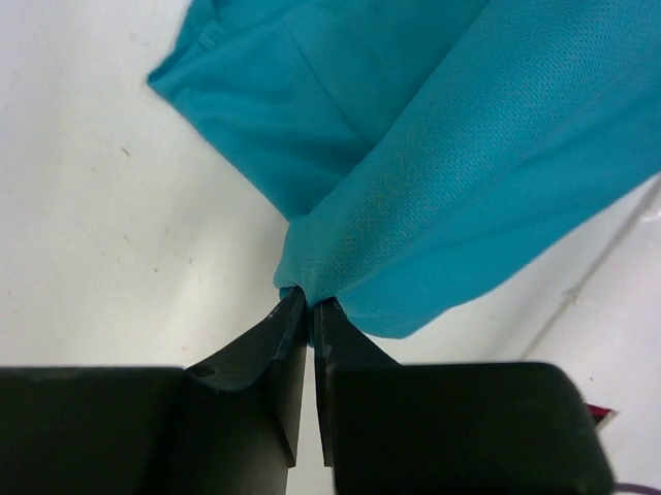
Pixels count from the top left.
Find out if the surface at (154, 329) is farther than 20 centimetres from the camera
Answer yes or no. yes
